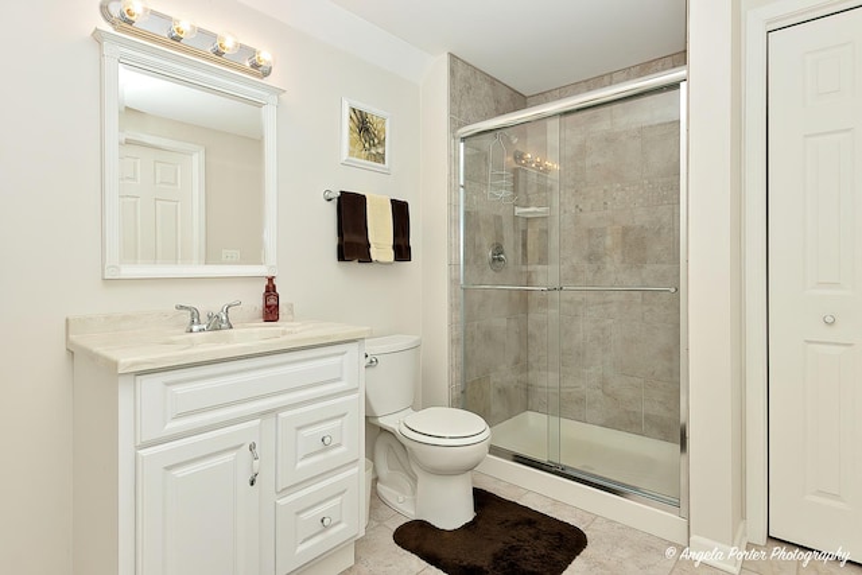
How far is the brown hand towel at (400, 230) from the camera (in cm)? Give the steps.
Edge pixels: (399, 199), (402, 261)
Actual size ≈ 32.9 cm
Apparent size = √((402 − 399)² + (261 − 199)²) = 62 px
Focal length ≈ 470 px
Depth = focal length × actual size ÷ apparent size = 470 × 32.9 ÷ 62 = 249.4 cm
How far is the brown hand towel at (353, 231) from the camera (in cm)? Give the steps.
Edge pixels: (353, 192), (354, 261)
Actual size ≈ 33.4 cm
Apparent size = √((354 − 353)² + (261 − 192)²) = 69 px
Depth = focal length × actual size ÷ apparent size = 470 × 33.4 ÷ 69 = 227.5 cm
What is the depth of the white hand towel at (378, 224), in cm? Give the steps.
Edge pixels: (378, 195), (381, 262)
Actual size ≈ 34.5 cm
Apparent size = √((381 − 378)² + (262 − 195)²) = 67 px
Depth = focal length × actual size ÷ apparent size = 470 × 34.5 ÷ 67 = 242.0 cm
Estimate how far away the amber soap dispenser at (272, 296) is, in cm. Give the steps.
Edge pixels: (271, 276), (270, 322)
Actual size ≈ 19.5 cm
Apparent size = √((271 − 270)² + (322 − 276)²) = 46 px
Depth = focal length × actual size ÷ apparent size = 470 × 19.5 ÷ 46 = 199.2 cm
